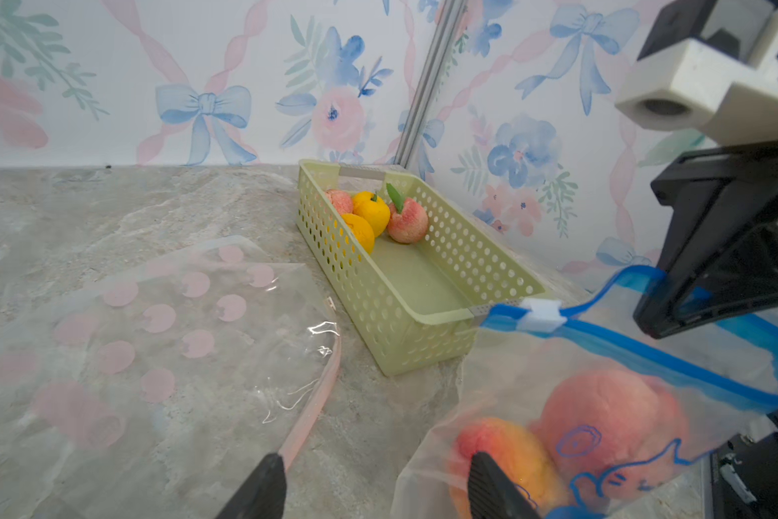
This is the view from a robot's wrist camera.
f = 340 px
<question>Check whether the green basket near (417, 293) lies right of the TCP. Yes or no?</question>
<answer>yes</answer>
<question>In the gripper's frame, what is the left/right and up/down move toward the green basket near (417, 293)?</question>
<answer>right: 0.050 m / down: 0.132 m</answer>
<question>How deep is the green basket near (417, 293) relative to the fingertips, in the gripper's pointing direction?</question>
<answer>~0.319 m</answer>
